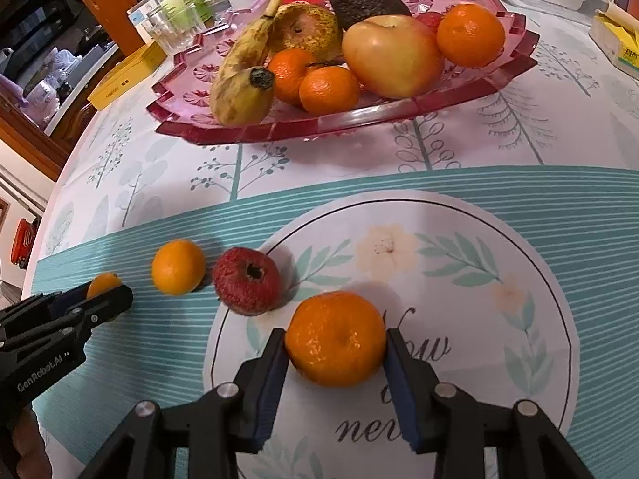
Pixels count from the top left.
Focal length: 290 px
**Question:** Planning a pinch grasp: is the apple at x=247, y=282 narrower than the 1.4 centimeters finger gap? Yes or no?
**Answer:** No.

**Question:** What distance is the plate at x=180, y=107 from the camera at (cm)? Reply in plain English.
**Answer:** I'd say 14.7 centimeters.

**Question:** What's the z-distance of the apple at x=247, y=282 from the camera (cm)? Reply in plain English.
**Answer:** Close to 12.6 centimeters.

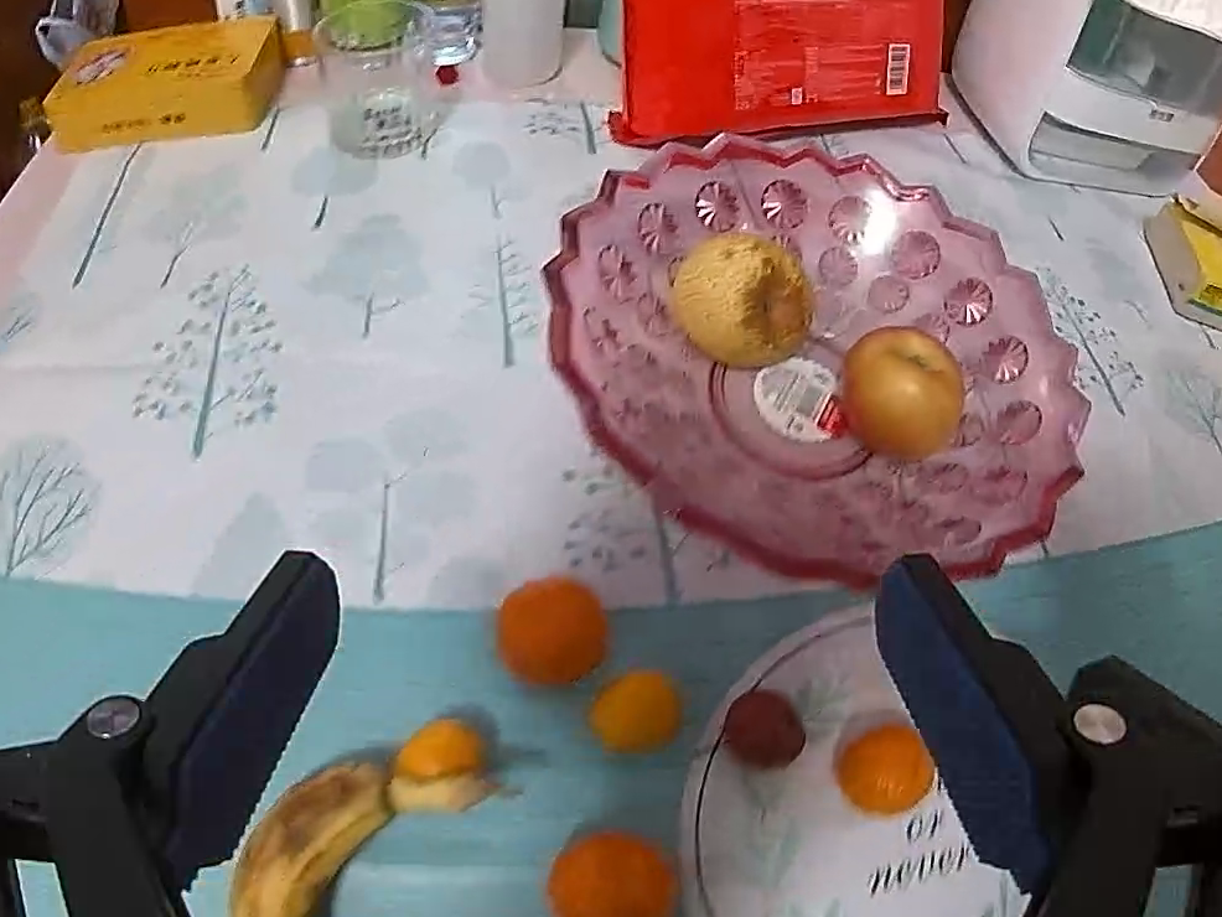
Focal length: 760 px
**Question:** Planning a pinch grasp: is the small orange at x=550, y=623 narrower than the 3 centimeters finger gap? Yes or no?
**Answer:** No.

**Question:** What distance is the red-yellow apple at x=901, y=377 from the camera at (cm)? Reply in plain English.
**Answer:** I'd say 33.4 centimeters.

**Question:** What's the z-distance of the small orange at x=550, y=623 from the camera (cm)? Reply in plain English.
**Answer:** Close to 27.3 centimeters.

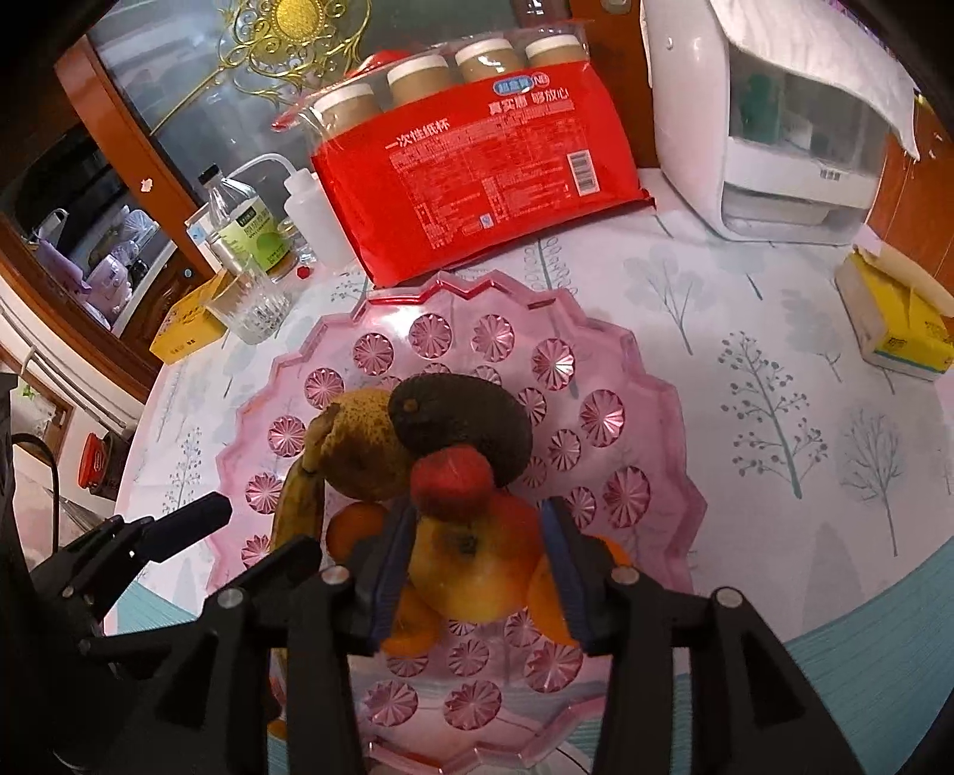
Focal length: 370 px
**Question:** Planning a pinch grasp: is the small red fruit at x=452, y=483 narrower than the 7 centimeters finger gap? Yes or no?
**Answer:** Yes.

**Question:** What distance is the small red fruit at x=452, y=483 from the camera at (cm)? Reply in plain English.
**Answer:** I'd say 14.5 centimeters.

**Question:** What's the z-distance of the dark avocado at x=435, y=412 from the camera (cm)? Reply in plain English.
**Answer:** Close to 16.2 centimeters.

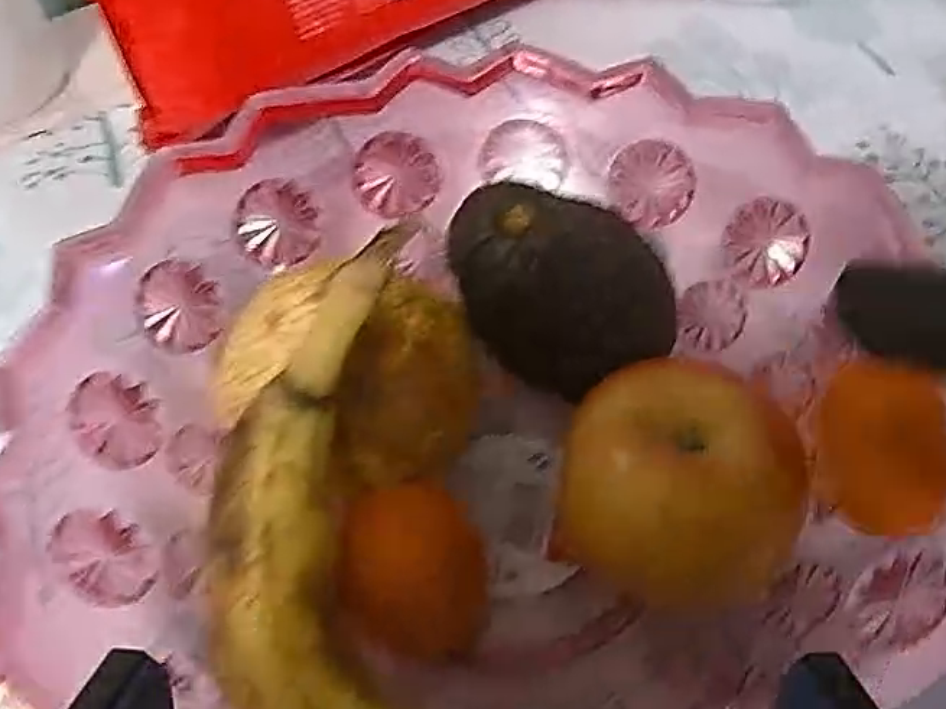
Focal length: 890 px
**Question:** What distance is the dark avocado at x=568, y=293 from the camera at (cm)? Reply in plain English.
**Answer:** I'd say 22.3 centimeters.

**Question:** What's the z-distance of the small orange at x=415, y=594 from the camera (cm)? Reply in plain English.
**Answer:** Close to 20.9 centimeters.

